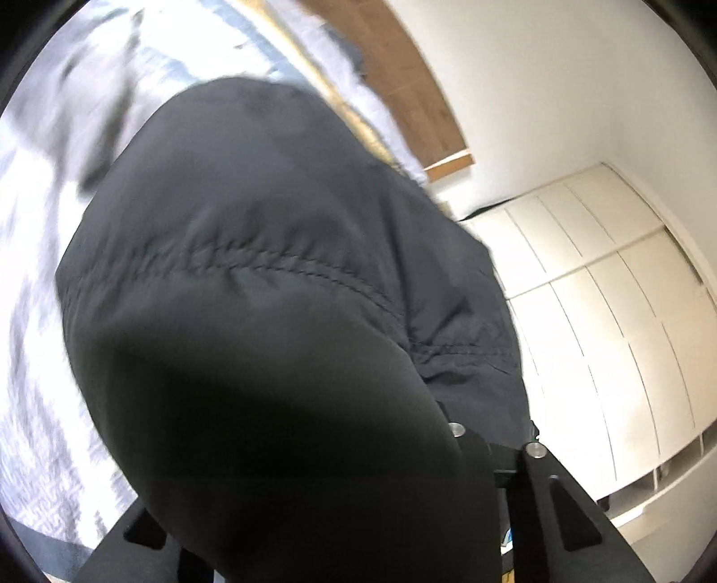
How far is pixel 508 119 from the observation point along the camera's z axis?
4.291ft

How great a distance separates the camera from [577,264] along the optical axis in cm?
136.4

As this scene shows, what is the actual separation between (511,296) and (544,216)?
2.344 ft

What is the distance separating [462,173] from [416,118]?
563 millimetres

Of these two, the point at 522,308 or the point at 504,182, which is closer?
the point at 522,308

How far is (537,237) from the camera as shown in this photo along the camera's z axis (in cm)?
160.3

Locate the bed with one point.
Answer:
(41, 269)

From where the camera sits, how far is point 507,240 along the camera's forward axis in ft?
5.662

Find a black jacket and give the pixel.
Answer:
(278, 314)

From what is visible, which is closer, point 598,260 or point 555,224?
point 598,260

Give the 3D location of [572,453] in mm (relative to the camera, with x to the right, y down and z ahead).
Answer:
(1048, 745, 948)

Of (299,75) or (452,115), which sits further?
(452,115)

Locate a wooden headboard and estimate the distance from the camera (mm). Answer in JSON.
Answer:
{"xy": [403, 94], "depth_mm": 1182}

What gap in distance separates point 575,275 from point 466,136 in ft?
3.664

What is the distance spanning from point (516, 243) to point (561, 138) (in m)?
0.928

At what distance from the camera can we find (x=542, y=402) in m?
1.176

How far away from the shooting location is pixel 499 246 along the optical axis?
1.743 meters

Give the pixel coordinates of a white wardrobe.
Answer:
(605, 314)

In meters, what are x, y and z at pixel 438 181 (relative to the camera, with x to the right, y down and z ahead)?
(0.518, -0.866, 1.742)

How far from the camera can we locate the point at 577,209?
1491 mm
